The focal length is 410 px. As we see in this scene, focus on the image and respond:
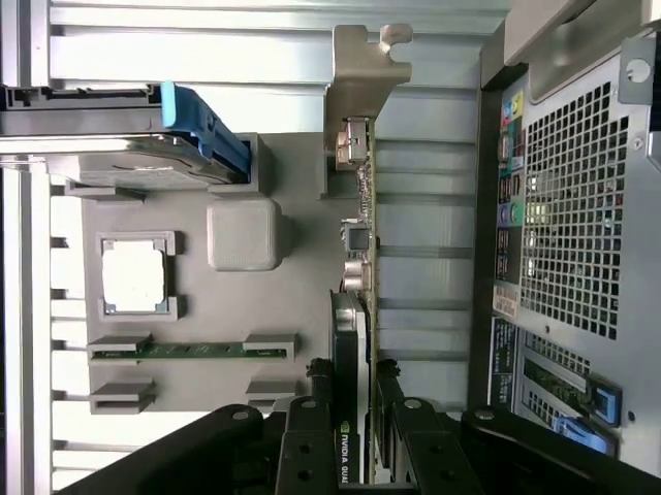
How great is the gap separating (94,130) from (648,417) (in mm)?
233

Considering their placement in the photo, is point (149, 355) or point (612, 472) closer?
point (612, 472)

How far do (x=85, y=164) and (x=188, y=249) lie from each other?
0.128m

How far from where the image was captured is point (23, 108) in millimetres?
152

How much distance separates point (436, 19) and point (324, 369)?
27.7 cm

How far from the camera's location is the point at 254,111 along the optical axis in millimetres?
306

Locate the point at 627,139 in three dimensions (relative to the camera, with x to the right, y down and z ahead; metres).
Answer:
(0.119, -0.045, 0.161)

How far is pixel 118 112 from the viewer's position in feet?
0.497

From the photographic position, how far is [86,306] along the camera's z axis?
307mm

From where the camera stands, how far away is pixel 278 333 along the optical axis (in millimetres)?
308

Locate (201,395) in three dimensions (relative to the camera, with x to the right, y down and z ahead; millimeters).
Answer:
(-99, 111, 313)

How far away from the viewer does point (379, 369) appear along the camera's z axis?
0.482ft

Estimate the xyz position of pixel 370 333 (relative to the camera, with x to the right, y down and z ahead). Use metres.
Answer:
(0.015, 0.029, 0.145)

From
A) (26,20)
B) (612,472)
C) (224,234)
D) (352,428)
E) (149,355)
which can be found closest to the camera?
(612,472)

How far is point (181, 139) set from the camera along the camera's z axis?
0.160 m

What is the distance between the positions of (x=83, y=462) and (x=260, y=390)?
0.166 m

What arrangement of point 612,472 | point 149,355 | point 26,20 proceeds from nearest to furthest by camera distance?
point 612,472
point 149,355
point 26,20

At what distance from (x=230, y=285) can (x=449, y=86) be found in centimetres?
22.1

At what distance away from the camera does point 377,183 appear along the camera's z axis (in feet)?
1.005

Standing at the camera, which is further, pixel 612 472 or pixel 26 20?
pixel 26 20

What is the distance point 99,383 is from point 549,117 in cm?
35.6

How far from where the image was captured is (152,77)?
306 mm

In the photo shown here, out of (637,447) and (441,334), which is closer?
(637,447)
